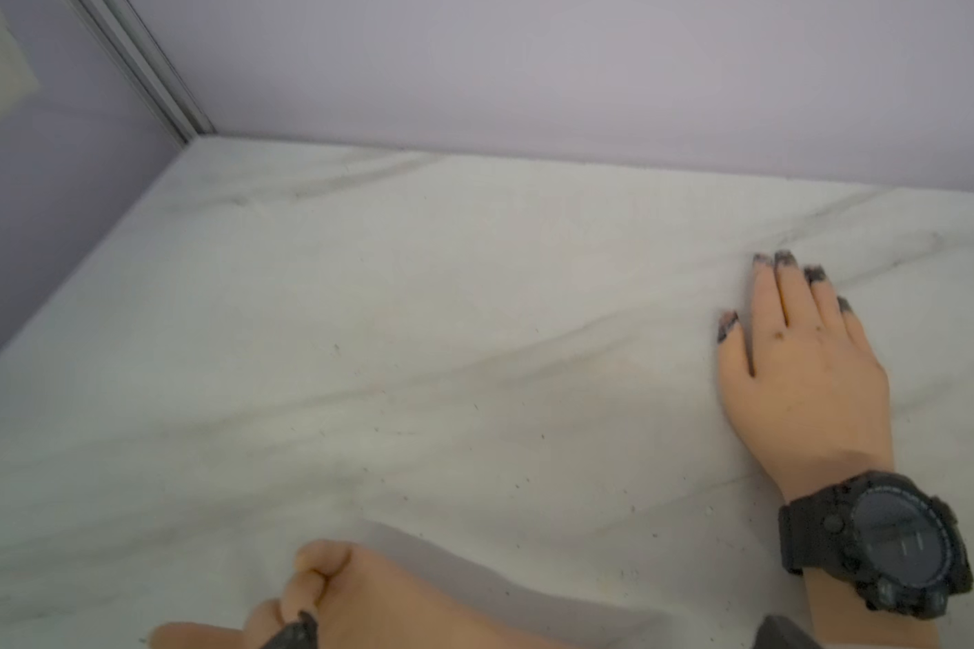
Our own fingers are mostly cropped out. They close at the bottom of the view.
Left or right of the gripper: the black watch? right
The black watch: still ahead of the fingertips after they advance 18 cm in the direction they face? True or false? false
